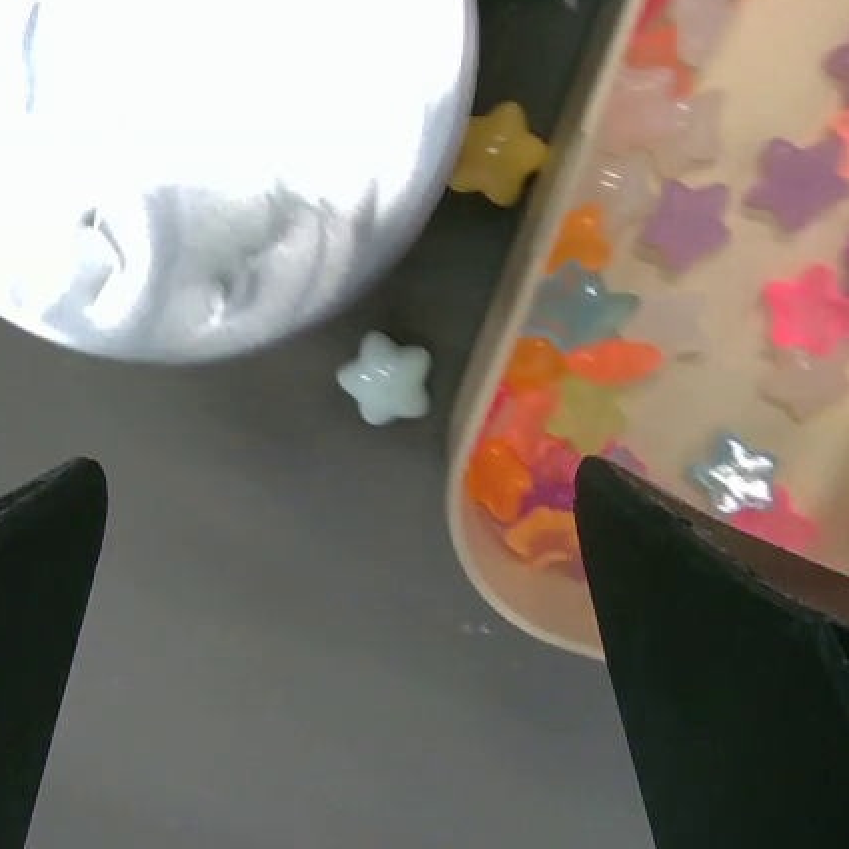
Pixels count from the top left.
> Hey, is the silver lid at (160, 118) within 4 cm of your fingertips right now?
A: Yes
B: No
B
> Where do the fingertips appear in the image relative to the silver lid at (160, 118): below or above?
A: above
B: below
B
